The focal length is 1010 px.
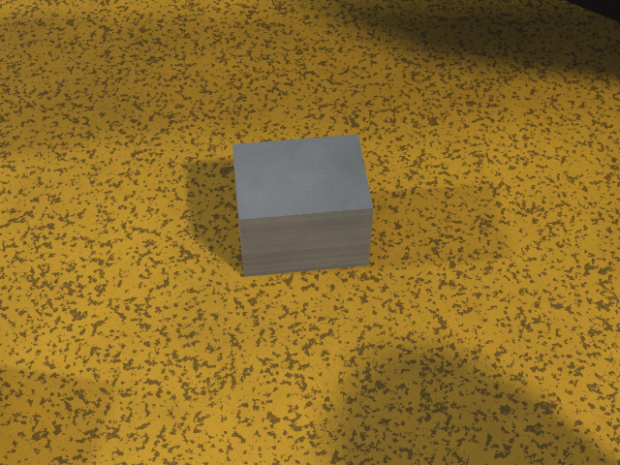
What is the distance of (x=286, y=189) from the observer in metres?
0.343

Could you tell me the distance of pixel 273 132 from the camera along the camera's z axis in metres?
0.405

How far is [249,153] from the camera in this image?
1.159ft

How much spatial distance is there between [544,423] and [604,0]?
20.5cm

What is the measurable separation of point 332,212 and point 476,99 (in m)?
0.112

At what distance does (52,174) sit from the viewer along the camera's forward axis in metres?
0.390

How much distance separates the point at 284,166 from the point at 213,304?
0.178ft

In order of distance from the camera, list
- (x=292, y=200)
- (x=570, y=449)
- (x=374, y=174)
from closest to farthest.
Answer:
(x=570, y=449) → (x=292, y=200) → (x=374, y=174)

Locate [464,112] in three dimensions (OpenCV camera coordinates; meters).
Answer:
(0.063, -0.049, 0.412)

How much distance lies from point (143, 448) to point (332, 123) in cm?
15.7

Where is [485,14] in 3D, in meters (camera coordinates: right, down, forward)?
(0.079, -0.098, 0.452)

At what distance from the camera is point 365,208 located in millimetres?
338

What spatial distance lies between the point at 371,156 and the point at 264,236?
0.074 metres

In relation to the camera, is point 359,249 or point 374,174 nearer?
point 359,249

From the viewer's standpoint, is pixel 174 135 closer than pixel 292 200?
No

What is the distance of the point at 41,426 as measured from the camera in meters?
0.322

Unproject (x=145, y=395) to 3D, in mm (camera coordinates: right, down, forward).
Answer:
(-54, 53, 329)

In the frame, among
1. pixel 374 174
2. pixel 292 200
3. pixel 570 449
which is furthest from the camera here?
pixel 374 174

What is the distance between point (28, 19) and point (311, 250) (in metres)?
0.187

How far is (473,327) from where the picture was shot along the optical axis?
13.63 inches

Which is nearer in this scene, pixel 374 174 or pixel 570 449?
pixel 570 449

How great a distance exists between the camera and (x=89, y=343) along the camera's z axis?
0.341m

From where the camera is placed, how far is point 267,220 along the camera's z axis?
33.6cm
